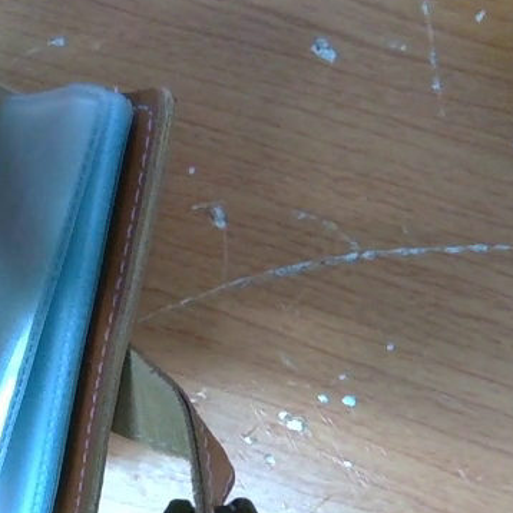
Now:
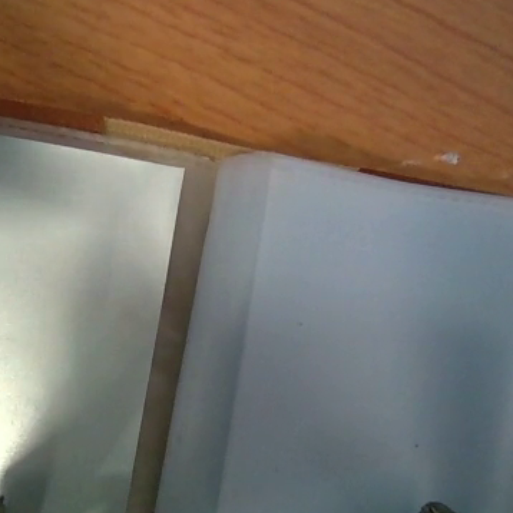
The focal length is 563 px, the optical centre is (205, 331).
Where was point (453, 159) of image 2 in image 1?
[60, 42]
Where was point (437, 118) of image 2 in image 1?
[44, 15]
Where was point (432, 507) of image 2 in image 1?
on the gripper
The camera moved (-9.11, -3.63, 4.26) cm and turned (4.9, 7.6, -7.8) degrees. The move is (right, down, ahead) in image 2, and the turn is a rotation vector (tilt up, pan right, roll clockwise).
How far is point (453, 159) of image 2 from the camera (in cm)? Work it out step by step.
In image 1: (60, 42)
Lens distortion: small
Corrected for the turn = (60, 42) rotated by (-4.9, -7.6, 7.8) degrees = (23, 69)
Parallax in x = 23 − 453 = -430 px
Pixels from centre = 23 − 205 = -182 px
Depth = (focal length × move right − pixels from centre × move ahead) / parallax = (563 × (-9.11) − (-182) × 4.26) / (-430) = (-5128.93 − (-775.32)) / (-430) = -4353.61 / (-430) = 10.1 cm
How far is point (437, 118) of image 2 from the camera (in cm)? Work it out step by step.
In image 1: (44, 15)
Lens distortion: small
Corrected for the turn = (44, 15) rotated by (-4.9, -7.6, 7.8) degrees = (11, 40)
Parallax in x = 11 − 437 = -426 px
Pixels from centre = 11 − 205 = -194 px
Depth = (focal length × move right − pixels from centre × move ahead) / parallax = (563 × (-9.11) − (-194) × 4.26) / (-426) = (-5128.93 − (-826.44)) / (-426) = -4302.49 / (-426) = 10.1 cm
